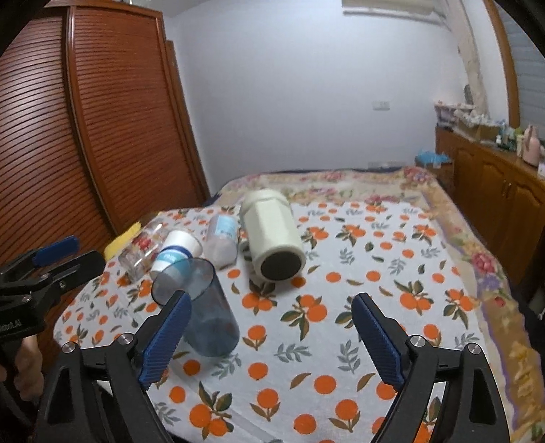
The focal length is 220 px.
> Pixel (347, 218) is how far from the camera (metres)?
That's 0.419 metres.
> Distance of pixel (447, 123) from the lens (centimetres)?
It's 144.1 centimetres away.
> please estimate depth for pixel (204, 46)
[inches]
Somewhere near 69.7 inches.
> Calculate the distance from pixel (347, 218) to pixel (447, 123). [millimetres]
That's roughly 1995 millimetres.
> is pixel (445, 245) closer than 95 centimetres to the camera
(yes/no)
Yes
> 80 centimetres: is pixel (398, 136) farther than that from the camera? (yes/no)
Yes
